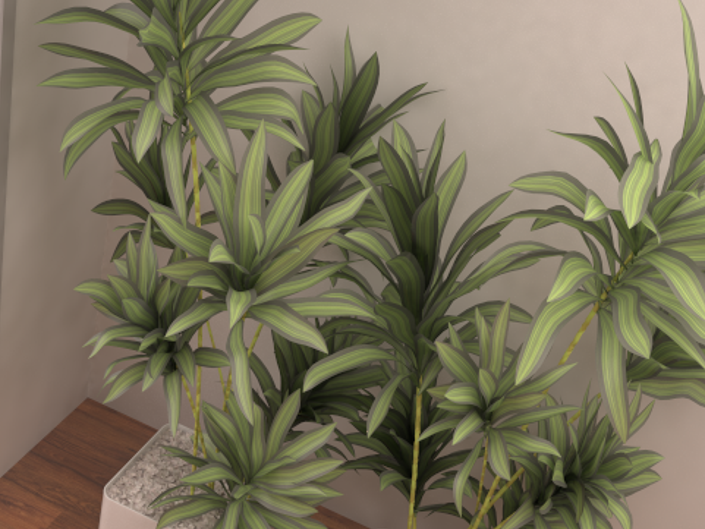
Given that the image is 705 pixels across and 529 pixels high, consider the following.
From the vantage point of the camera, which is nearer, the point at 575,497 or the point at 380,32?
the point at 575,497

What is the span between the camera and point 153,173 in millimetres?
3275

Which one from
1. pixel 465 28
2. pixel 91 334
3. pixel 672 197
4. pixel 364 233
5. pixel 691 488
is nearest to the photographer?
pixel 672 197

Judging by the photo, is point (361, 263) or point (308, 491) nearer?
point (308, 491)

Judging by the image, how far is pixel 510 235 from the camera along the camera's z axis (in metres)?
3.57

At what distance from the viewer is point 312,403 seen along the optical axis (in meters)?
3.59

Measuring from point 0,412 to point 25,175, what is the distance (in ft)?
2.59

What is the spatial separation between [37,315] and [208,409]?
2.91 feet

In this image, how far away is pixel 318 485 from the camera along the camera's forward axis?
3312 millimetres

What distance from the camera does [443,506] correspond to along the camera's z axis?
3.52 m

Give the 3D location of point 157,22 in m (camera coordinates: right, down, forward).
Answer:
(-0.40, -0.49, 2.76)

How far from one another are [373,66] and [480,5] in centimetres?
29

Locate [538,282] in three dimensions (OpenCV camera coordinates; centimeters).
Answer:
(50, 5, 359)

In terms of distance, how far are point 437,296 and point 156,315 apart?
0.69m

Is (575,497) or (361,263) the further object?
(361,263)

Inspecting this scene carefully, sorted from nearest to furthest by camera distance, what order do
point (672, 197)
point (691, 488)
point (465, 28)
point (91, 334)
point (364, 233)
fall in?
point (672, 197) < point (364, 233) < point (465, 28) < point (691, 488) < point (91, 334)

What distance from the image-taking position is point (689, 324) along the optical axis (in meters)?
2.60

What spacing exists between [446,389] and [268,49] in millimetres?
818

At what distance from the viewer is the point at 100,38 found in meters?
3.62

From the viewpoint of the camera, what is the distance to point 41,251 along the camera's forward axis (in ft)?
12.2

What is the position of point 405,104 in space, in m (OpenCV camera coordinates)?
(0.13, -0.40, 3.44)

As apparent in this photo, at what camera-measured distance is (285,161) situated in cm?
374

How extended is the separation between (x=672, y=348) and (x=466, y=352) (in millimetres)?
474
